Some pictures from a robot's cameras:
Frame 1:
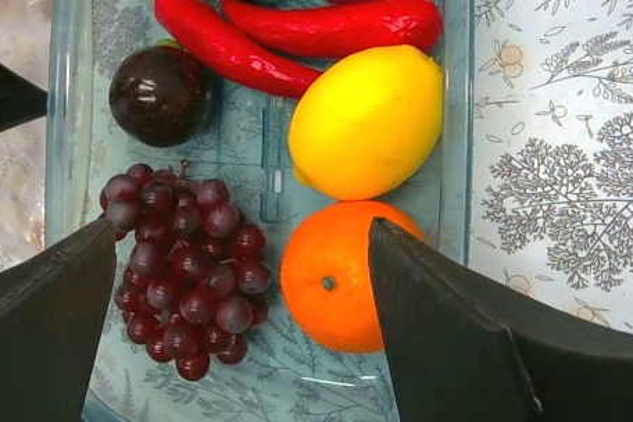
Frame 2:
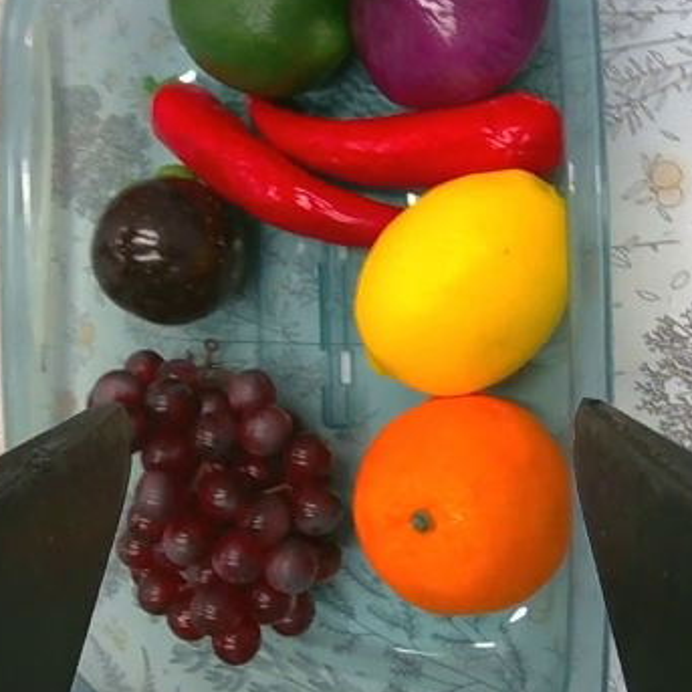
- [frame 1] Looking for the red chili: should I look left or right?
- left
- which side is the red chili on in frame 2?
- left
